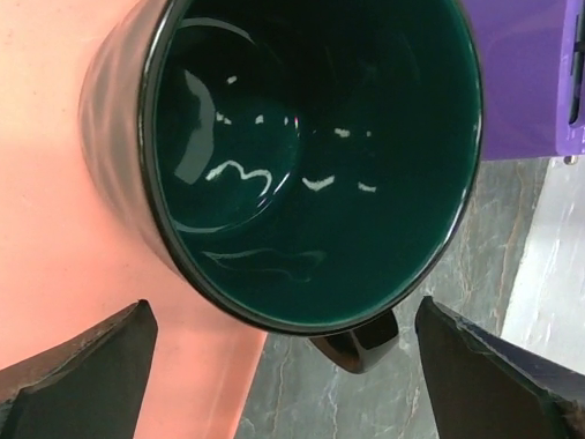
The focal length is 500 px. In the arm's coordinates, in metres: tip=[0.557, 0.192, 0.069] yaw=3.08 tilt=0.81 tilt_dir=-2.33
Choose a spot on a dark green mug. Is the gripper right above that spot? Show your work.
Dark green mug: pixel (283, 90)
Spot straight below the gripper: (208, 263)
Offset right in the picture ≈ 0.023 m
Offset up in the picture ≈ 0.064 m
Picture right, in the arm's axes = (cos(yaw), sin(yaw)) = (cos(3.08), sin(3.08)) = (-0.998, 0.062)
Picture up, in the arm's axes = (-sin(yaw), cos(yaw)) = (-0.062, -0.998)
Move = offset right × picture right + offset up × picture up = 0.023 × (-0.998, 0.062) + 0.064 × (-0.062, -0.998) = (-0.027, -0.062) m
Goal = tip + move = (0.557, 0.192) + (-0.027, -0.062) = (0.530, 0.130) m
Length of the move = √((-0.027)² + (-0.062)²) = 0.068 m
Lined up (within 0.02 m)? 0.068 ≥ 0.02, so no
